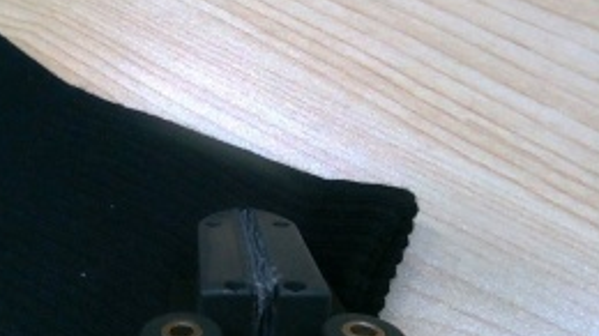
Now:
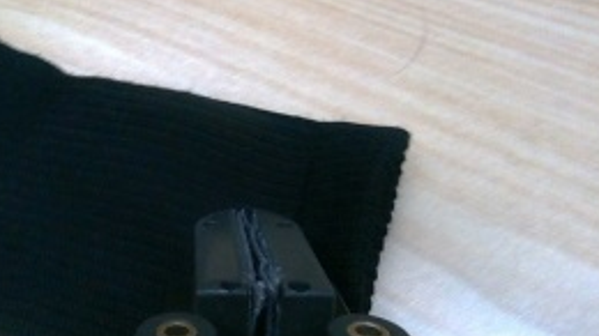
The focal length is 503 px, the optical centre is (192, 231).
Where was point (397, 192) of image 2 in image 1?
moved
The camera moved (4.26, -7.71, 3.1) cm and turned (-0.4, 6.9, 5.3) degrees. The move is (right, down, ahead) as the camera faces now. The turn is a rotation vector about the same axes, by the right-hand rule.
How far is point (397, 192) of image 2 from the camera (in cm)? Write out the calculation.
In image 1: it moved, so can't triangulate
Depth: about 11.7 cm
